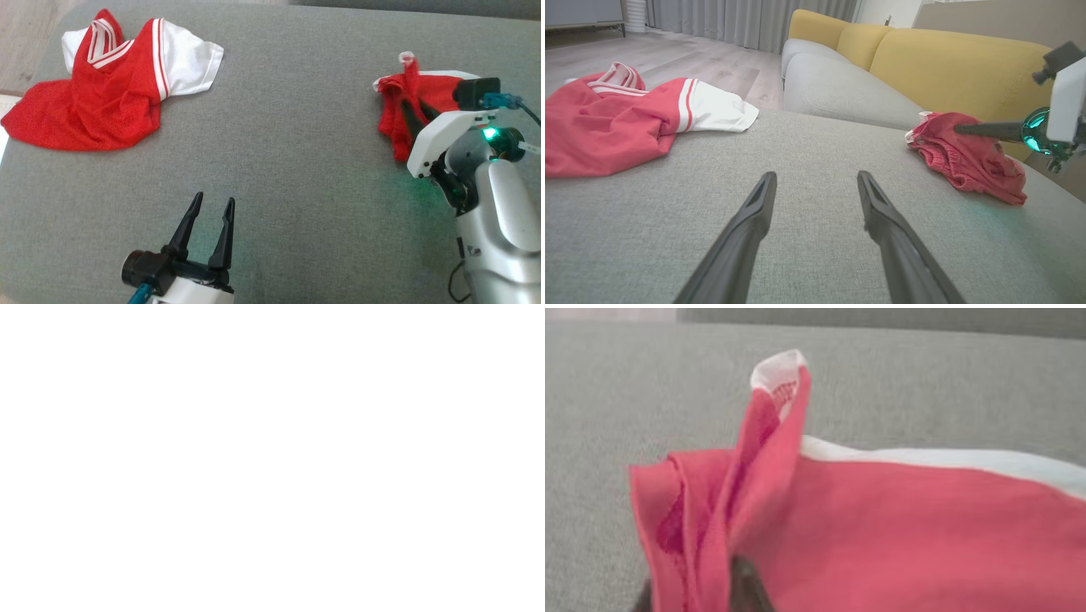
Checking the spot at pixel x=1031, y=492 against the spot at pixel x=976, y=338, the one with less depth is the spot at pixel x=1031, y=492.
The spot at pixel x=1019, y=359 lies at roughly 26.6 cm from the camera.
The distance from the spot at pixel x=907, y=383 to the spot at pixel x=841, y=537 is 12.1 cm.
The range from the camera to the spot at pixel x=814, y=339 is 27.8 cm.
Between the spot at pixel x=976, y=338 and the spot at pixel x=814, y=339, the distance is 8.6 cm.
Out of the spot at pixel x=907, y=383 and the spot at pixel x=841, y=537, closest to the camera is the spot at pixel x=841, y=537.
